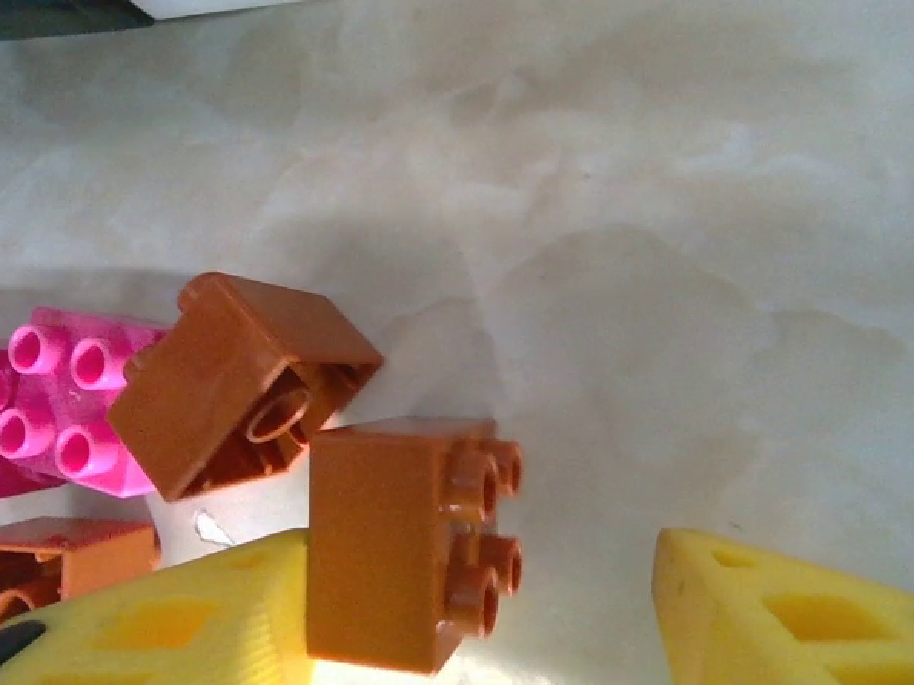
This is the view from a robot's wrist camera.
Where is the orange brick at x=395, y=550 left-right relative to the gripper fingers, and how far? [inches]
left: 0.5 in
